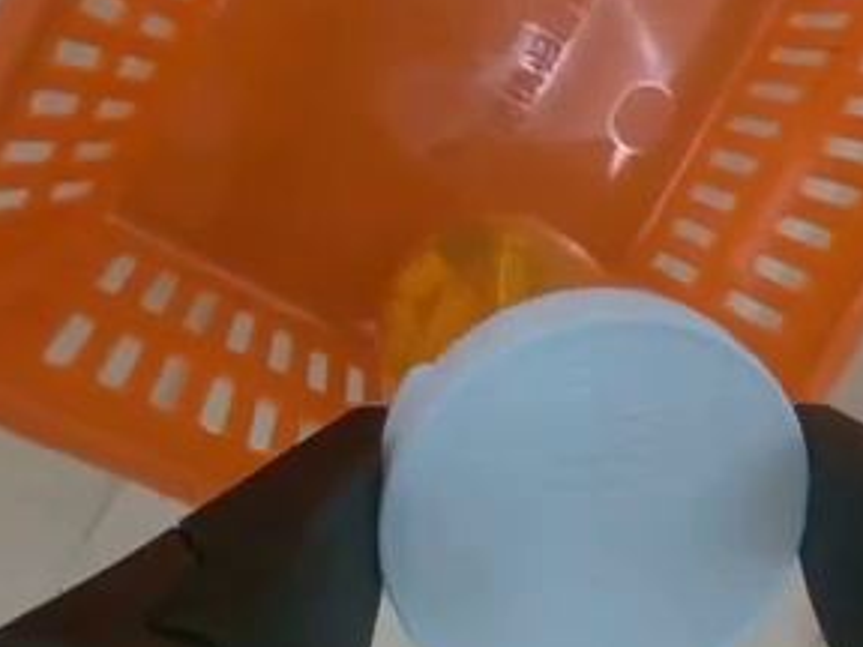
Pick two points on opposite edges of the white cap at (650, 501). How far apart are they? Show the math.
Physical size: about 4.3 cm
Opposite edges: (382, 501), (804, 501)
Apparent size = 804 - 382 = 422 px
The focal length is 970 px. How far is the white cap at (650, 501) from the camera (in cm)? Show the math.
Depth = focal length * physical size / apparent size = 970 * 4.3 / 422 = 9.9 cm
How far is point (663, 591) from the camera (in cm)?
9.7
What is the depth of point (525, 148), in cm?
17.5
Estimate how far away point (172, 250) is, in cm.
16.5
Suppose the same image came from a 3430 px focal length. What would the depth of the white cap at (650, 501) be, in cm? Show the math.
Depth = focal length * physical size / apparent size = 3430 * 4.3 / 422 = 35.0 cm
